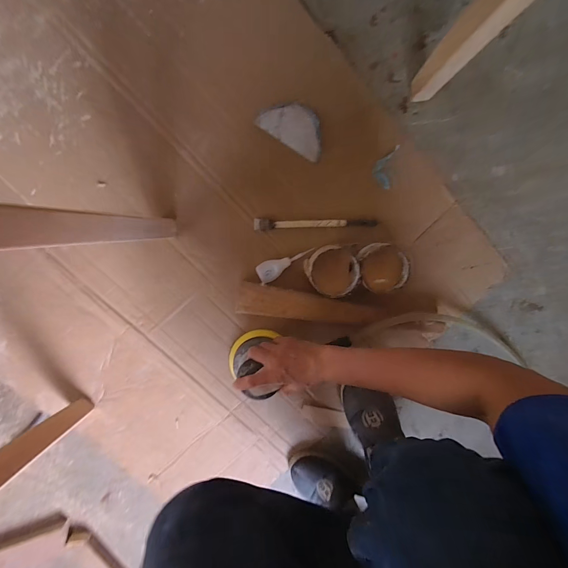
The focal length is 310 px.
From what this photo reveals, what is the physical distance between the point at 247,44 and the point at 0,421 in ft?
2.555

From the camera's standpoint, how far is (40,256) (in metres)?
0.507

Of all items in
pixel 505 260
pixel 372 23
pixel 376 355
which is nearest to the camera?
pixel 376 355

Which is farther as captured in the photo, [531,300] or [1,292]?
[531,300]

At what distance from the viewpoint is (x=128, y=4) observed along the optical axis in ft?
1.472

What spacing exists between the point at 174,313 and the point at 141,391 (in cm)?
16.2

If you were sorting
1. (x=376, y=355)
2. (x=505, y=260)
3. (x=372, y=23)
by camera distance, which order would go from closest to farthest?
(x=376, y=355) < (x=372, y=23) < (x=505, y=260)

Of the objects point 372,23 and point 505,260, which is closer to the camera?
point 372,23

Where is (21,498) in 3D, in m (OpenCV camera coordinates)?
(-0.492, 0.402, 0.573)

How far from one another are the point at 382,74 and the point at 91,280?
0.584m

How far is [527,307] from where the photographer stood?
572 mm

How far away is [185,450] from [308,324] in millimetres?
340

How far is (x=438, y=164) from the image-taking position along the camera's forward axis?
519mm

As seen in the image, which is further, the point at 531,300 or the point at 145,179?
the point at 531,300

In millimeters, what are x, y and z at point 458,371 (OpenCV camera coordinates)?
(176, 88, 308)

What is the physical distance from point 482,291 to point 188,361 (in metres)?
0.552

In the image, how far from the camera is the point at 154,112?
1.564 ft

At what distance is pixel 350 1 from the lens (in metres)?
0.468

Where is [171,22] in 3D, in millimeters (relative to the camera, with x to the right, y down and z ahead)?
(-168, -390, 456)

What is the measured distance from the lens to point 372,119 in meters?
0.499

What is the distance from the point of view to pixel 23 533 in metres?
0.582

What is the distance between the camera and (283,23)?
47.3 cm

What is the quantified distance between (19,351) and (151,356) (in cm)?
21.6
